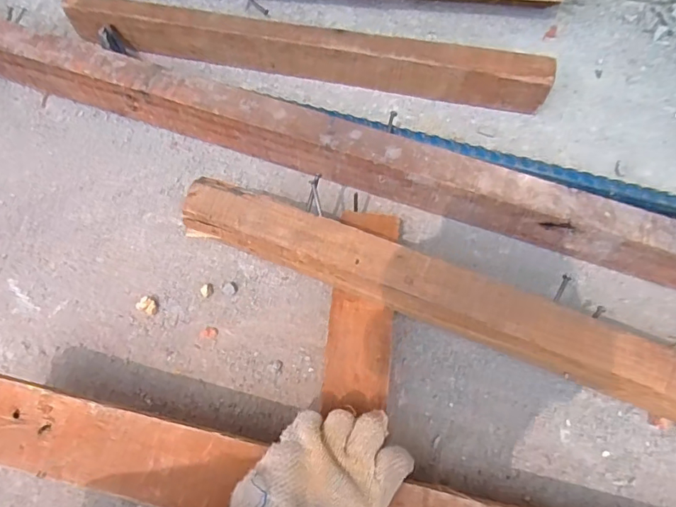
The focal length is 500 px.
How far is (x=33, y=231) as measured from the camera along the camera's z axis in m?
0.50

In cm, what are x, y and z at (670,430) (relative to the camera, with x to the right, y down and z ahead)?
(28.8, 15.4, 44.2)

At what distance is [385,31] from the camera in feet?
1.92

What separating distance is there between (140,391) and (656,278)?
48.4cm

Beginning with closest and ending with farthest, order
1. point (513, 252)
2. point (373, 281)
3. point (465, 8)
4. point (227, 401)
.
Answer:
1. point (373, 281)
2. point (227, 401)
3. point (513, 252)
4. point (465, 8)

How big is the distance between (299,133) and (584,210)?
264mm

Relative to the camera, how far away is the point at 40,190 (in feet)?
1.68

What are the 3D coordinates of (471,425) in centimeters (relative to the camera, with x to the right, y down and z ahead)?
(11.7, 15.1, 44.1)

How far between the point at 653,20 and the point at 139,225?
0.60m

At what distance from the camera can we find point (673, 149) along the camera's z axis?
0.53m

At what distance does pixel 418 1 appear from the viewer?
23.26 inches

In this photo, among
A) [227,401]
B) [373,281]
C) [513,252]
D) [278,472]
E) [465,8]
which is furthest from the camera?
[465,8]

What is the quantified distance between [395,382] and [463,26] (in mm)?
411

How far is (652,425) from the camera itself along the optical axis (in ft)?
1.45

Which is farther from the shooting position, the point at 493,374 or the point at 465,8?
the point at 465,8

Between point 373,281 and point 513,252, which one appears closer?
point 373,281

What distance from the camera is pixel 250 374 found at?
0.45 m

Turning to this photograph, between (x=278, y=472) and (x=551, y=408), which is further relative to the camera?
(x=551, y=408)

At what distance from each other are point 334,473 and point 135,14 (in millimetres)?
493

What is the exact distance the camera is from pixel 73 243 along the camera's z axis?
19.42 inches

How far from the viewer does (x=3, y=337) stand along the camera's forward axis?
0.46 metres

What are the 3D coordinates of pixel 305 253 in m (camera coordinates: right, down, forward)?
(-0.026, 0.000, 0.390)

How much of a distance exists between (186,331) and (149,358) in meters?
0.04
